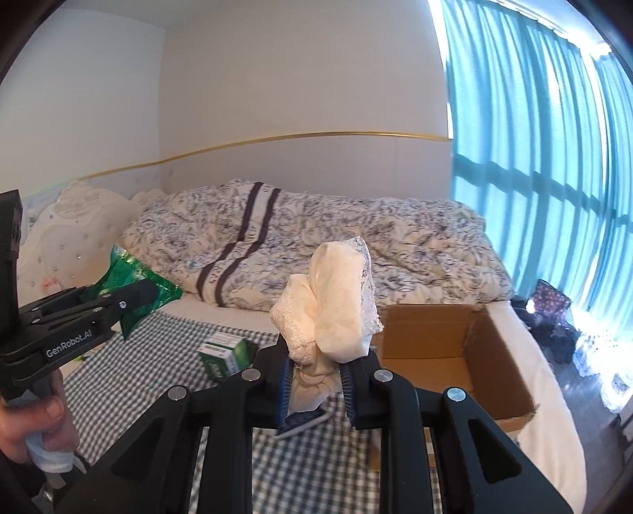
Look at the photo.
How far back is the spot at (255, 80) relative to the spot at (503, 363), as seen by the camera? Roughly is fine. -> Approximately 0.89 m
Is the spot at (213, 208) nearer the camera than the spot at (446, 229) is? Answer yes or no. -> No
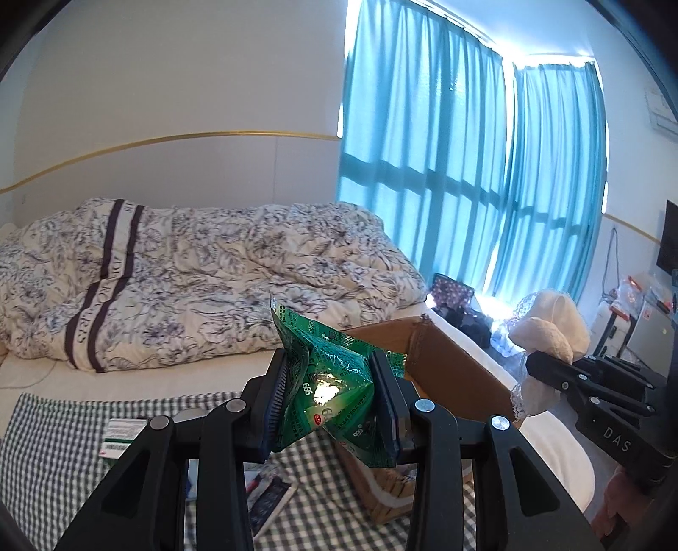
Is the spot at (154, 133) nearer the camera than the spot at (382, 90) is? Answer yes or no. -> Yes
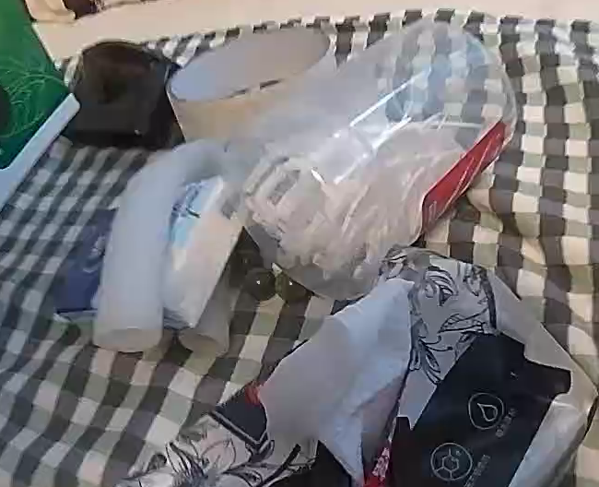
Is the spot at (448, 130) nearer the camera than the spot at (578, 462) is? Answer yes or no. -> No
